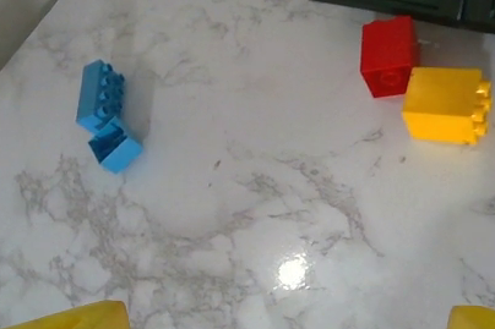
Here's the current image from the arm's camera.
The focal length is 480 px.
- How far is it from the yellow lego at (447,103) over to the blue brick at (102,96)? Use a full sentence.
- The direct distance between the yellow lego at (447,103) and the blue brick at (102,96) works out to 28.2 cm.
- How broad is the blue brick at (102,96)? Use a full sentence.
- The width of the blue brick at (102,96) is 3.6 cm.
- Say which is nearer to the lens: the yellow lego at (447,103) or the blue brick at (102,96). Use a full sentence.
- In the depth comparison of the yellow lego at (447,103) and the blue brick at (102,96), the closer one is the yellow lego.
- teleop here, will the yellow lego at (447,103) fit between the pads at 11 cm open? Yes or no?
- Yes
